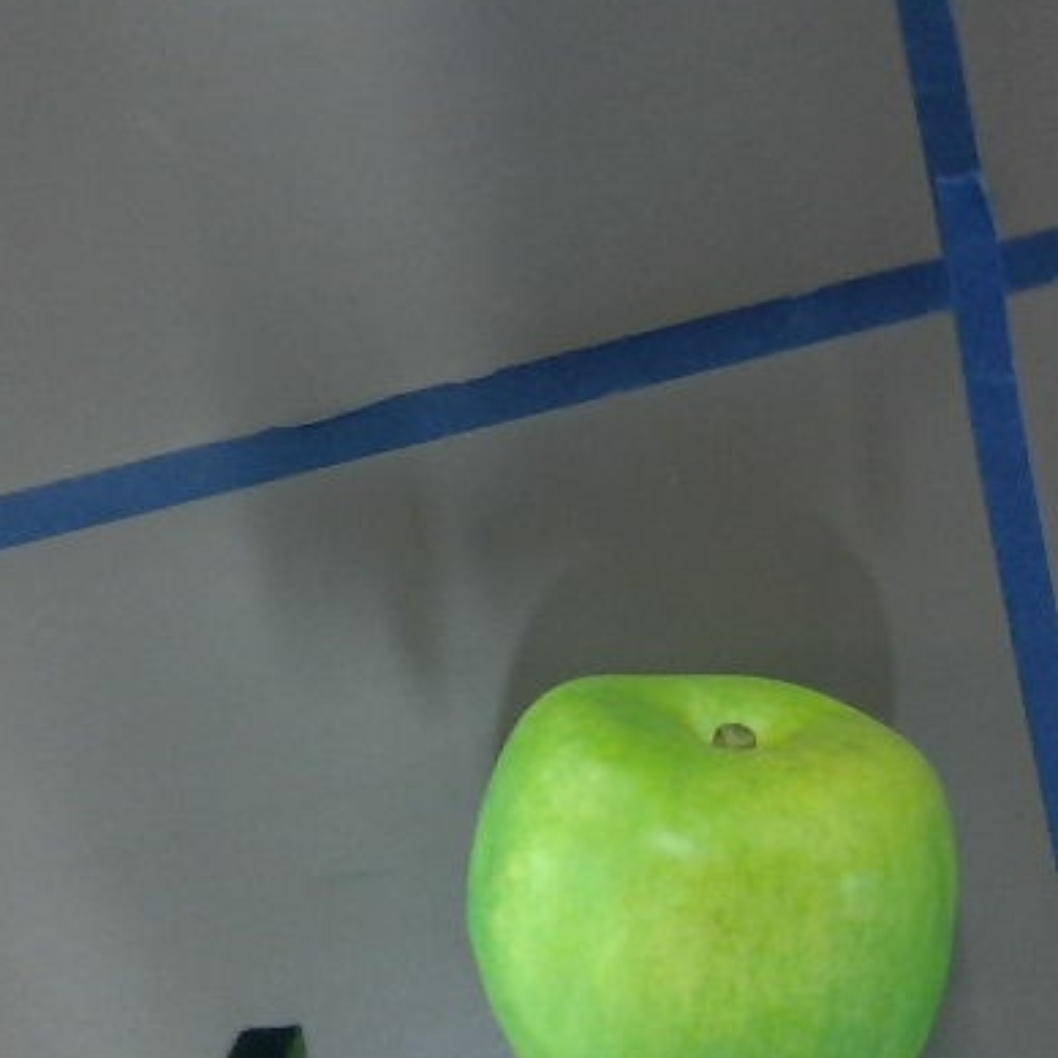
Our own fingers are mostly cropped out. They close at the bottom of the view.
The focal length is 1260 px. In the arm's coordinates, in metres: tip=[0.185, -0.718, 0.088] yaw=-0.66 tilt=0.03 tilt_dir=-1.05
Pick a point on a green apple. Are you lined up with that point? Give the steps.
Green apple: at (711, 912)
Where the gripper would land: (670, 979)
Gap right in the picture ~ 0.007 m
Gap up in the picture ~ 0.009 m
Picture right, in the arm's axes = (cos(yaw), sin(yaw)) = (cos(-0.66), sin(-0.66)) = (0.790, -0.613)
Picture up, in the arm's axes = (-sin(yaw), cos(yaw)) = (0.613, 0.790)
Move = gap right * picture right + gap up * picture up = 0.007 * (0.790, -0.613) + 0.009 * (0.613, 0.790) = (0.011, 0.003) m
New position = tip + move = (0.185, -0.718) + (0.011, 0.003) = (0.196, -0.715) m
Length of the move = sqrt(0.011**2 + 0.003**2) = 0.011 m
Lined up (within 0.02 m)? 0.011 < 0.02, so yes
